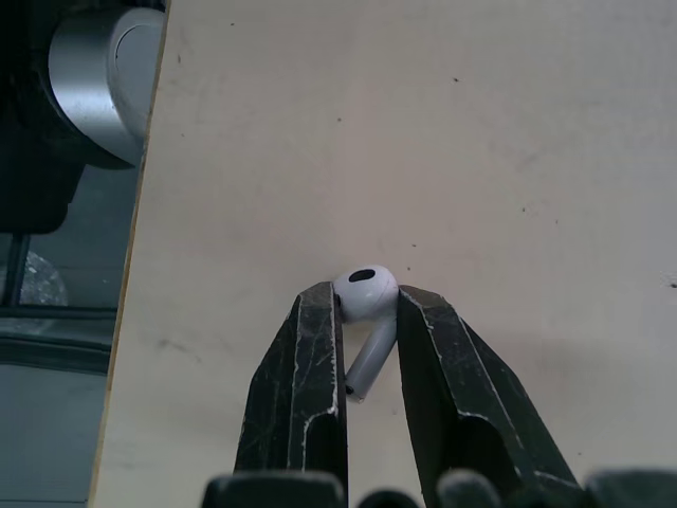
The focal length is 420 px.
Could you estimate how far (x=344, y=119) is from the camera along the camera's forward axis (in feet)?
0.33

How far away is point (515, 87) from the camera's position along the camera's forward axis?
0.329 feet

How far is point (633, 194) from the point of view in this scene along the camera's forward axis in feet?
0.32

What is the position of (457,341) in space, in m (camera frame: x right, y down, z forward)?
(0.021, 0.015, 0.073)

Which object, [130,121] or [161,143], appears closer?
[161,143]

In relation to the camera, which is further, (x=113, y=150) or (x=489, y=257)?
(x=113, y=150)

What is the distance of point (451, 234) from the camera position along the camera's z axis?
99 millimetres

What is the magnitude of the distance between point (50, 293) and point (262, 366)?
952mm

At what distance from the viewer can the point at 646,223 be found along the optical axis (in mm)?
97

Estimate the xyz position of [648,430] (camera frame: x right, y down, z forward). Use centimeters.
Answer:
(7.1, 4.0, 9.3)

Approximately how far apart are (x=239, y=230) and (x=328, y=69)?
0.05 meters

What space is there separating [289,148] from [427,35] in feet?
0.15

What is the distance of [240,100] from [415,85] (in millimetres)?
44

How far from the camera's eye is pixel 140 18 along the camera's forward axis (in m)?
0.22

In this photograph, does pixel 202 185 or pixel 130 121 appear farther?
pixel 130 121

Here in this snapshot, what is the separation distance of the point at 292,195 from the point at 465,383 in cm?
6.0

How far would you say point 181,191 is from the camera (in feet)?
0.34

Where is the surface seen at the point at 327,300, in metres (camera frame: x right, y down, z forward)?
(-0.003, 0.010, 0.092)

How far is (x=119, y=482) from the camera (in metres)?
0.10

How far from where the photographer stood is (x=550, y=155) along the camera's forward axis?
9.9 cm

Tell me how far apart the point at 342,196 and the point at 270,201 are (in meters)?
0.02
